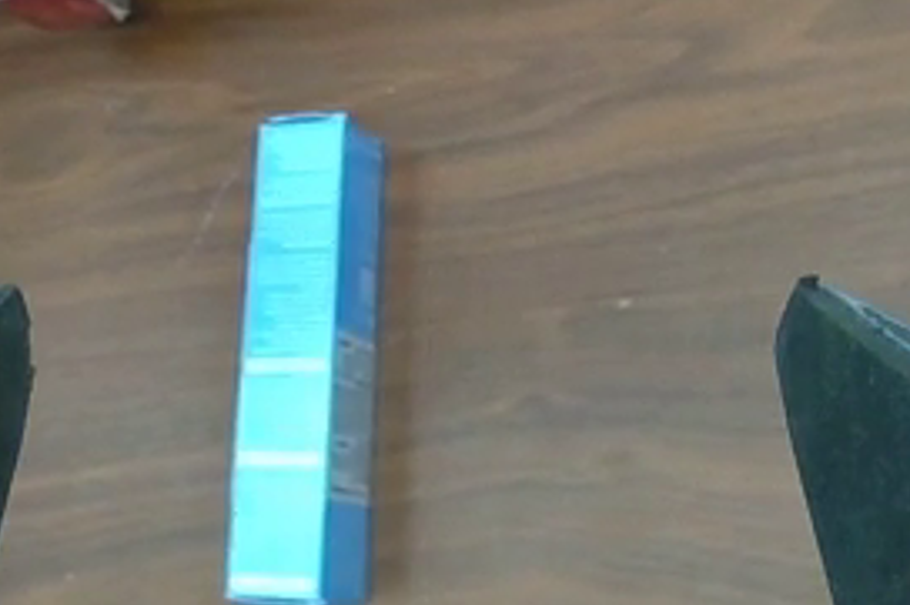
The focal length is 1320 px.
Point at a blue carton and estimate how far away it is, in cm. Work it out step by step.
Pixel: (306, 379)
Edge pixels: (241, 361), (374, 368)
Apparent size = √((374 − 241)² + (368 − 361)²) = 133 px
Physical size ≈ 4.5 cm
Depth = focal length × physical size / apparent size = 1320 × 4.5 / 133 = 44.7 cm
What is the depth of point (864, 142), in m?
0.42
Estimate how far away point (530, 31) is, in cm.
47.1
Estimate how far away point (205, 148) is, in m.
0.51
